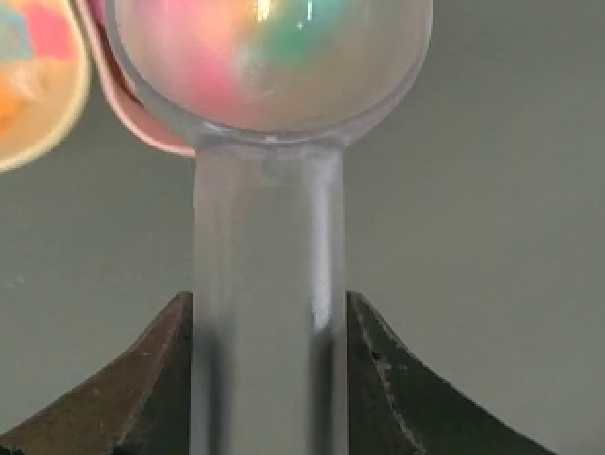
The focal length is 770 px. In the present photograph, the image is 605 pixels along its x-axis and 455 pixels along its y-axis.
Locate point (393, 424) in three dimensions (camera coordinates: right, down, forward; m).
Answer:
(0.010, 0.022, 0.086)

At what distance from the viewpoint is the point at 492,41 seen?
1.152 ft

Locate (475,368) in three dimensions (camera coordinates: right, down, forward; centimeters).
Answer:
(11.2, 9.1, 49.9)

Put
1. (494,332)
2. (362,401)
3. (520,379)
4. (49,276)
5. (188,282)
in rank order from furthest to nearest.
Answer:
(520,379) → (494,332) → (188,282) → (49,276) → (362,401)

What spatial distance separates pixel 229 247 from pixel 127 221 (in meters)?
0.23

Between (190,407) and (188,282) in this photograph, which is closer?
(190,407)

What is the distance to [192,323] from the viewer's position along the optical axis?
12.4cm

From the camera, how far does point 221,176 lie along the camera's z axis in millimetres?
125

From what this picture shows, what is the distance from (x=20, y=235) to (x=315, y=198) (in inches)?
9.26

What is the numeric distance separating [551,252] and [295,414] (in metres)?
0.36

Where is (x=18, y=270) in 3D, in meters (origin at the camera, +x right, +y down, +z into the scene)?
(-0.125, 0.019, 0.335)

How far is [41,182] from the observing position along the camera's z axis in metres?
0.31

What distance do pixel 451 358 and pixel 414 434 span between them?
16.32 inches

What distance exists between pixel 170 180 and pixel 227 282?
220mm

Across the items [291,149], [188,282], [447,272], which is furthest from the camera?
[447,272]

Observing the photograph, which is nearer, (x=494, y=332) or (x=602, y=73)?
(x=602, y=73)

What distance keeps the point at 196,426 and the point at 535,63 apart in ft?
0.99

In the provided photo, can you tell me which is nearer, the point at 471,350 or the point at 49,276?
the point at 49,276

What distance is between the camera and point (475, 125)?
37.7 cm

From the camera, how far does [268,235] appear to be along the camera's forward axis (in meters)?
0.12

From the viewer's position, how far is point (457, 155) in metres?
0.39

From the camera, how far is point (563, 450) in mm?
609

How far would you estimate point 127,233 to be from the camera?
344mm
